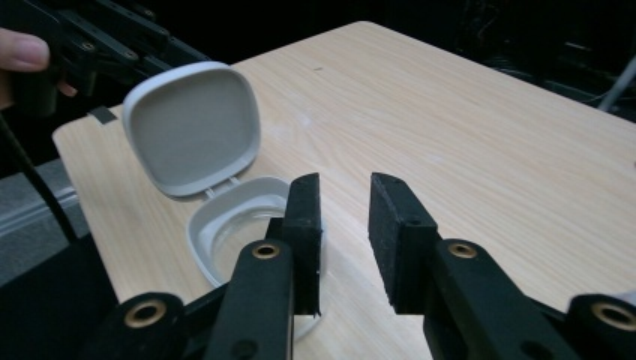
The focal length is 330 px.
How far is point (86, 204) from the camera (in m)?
0.341
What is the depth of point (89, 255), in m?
0.346
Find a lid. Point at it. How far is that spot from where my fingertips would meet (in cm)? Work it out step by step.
Where the fingertips would meet: at (343, 198), depth ≈ 11.2 cm
Lid: at (191, 111), depth ≈ 18.3 cm
Ahead = object depth - fingertip depth = 18.3 - 11.2 = 7.1 cm
Right of the fingertips ≈ -8.0 cm
Down from the fingertips ≈ -4.5 cm
Straight-line distance = √(ahead² + right² + down²) = √(7.1² + (-8.0)² + (-4.5)²) = 11.6 cm
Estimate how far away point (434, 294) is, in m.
0.075
